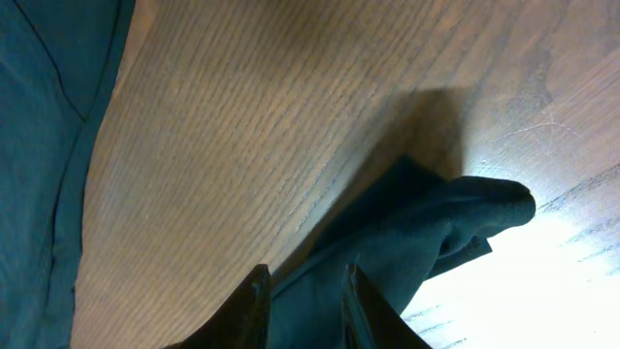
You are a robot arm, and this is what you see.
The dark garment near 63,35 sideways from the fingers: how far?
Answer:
left: 141mm
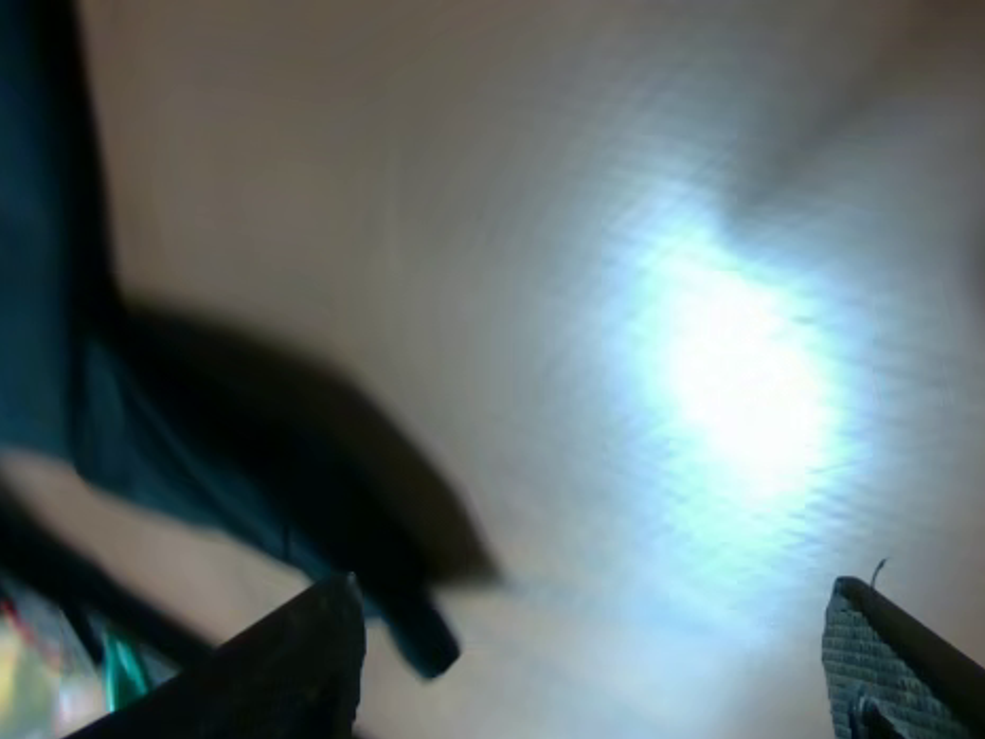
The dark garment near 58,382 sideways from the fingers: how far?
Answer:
left: 210mm
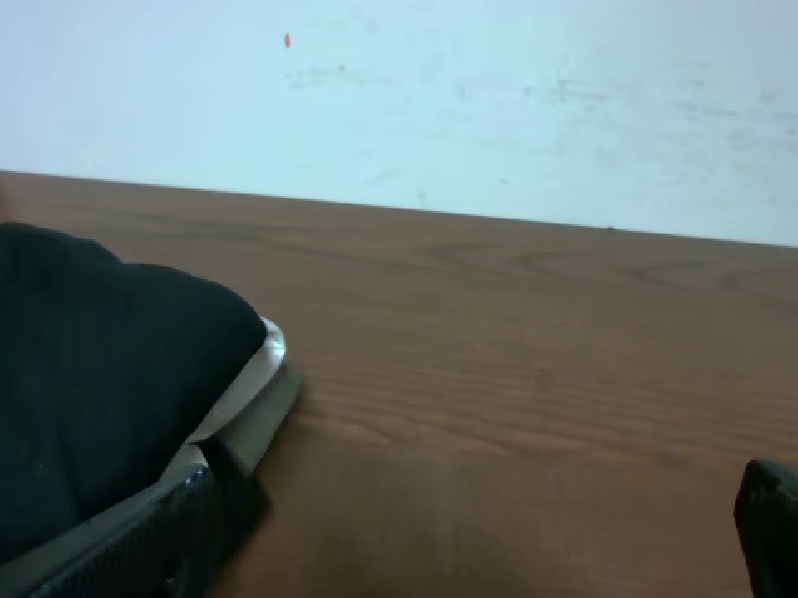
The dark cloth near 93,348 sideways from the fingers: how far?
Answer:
left: 126mm
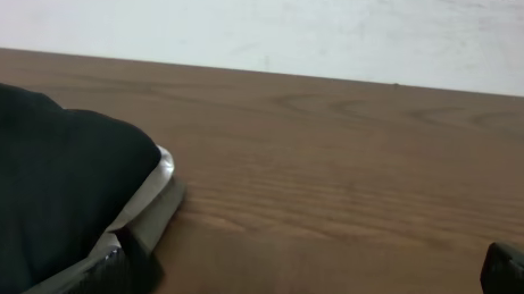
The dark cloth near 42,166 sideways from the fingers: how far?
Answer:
left: 127mm
